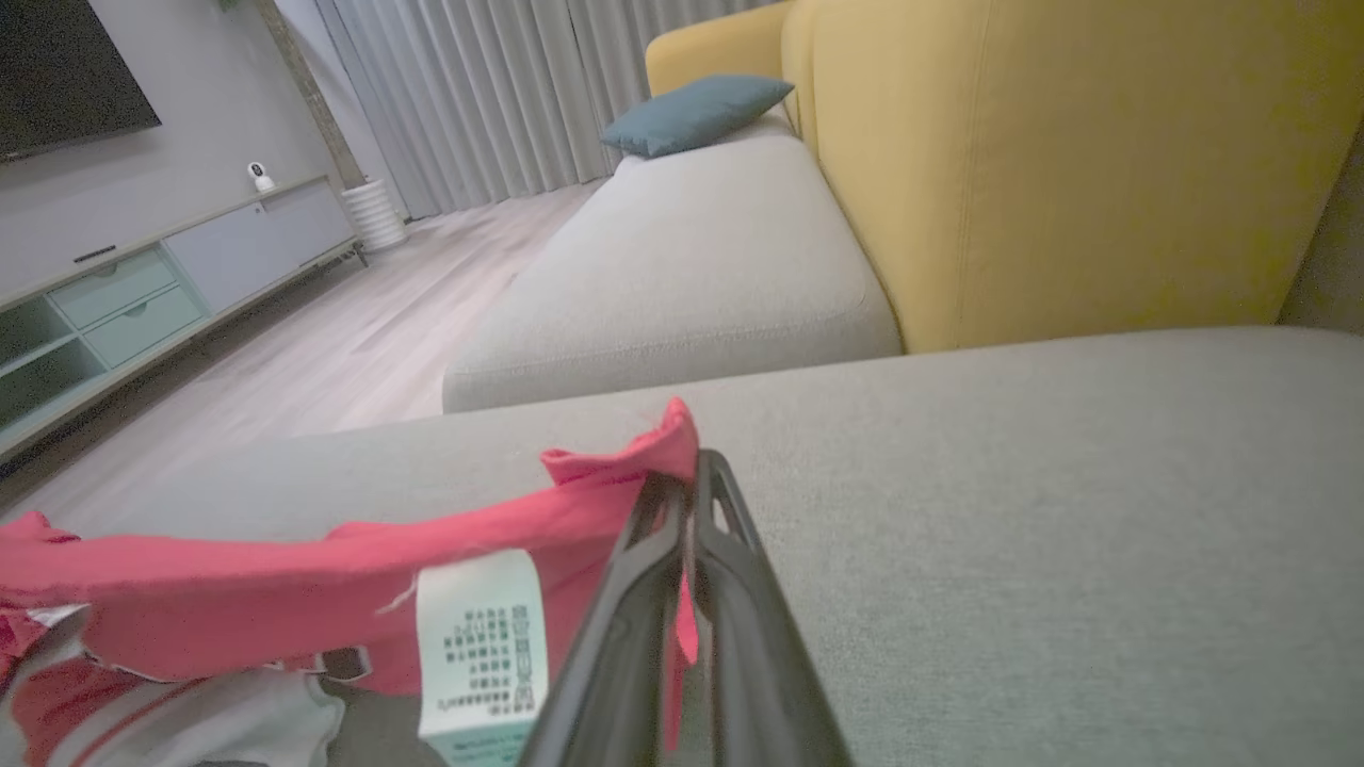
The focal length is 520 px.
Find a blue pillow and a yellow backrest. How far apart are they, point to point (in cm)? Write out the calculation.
Blue pillow: at (698, 113), depth ≈ 147.9 cm
Yellow backrest: at (1077, 150), depth ≈ 37.5 cm
Gap in the image plane ≈ 73.0 cm
Depth gap = 147.9 - 37.5 = 110.4 cm
Total distance = √(gap in the image plane² + depth gap²) = √(73.0² + 110.4²) = 132.4 cm
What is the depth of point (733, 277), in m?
0.625
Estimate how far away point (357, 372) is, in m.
1.639
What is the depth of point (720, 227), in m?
0.774
